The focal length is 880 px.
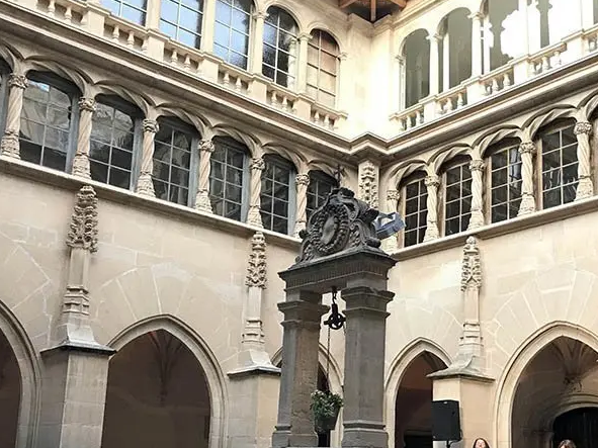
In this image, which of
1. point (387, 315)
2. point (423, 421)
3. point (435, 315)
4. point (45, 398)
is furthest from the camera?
point (423, 421)

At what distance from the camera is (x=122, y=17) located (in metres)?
15.0

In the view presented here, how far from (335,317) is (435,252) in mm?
7284

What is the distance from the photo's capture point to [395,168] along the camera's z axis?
17.3 meters

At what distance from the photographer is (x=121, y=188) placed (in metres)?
14.4

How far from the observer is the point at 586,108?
14.2 metres

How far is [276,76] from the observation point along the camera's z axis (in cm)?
1706

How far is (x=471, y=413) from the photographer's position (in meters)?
13.9

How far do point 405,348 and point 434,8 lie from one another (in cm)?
678

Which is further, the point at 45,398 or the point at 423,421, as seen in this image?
the point at 423,421

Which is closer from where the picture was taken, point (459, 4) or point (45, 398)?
point (45, 398)

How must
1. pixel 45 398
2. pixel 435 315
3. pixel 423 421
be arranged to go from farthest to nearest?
pixel 423 421 → pixel 435 315 → pixel 45 398

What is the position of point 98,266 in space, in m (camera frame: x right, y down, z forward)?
(-3.09, 0.66, 13.77)

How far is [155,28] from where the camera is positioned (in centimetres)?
1534

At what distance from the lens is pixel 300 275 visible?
8962mm

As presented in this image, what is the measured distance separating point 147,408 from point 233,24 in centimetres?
789

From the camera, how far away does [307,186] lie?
16793mm

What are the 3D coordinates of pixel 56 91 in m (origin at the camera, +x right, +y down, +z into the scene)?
(-3.85, -2.10, 14.34)

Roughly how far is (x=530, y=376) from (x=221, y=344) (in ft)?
19.0

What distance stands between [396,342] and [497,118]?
444 centimetres

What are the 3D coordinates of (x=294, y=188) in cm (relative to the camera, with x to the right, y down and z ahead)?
(-7, -67, 1679)

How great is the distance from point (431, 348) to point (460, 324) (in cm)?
85

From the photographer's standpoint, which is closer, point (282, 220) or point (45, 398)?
point (45, 398)
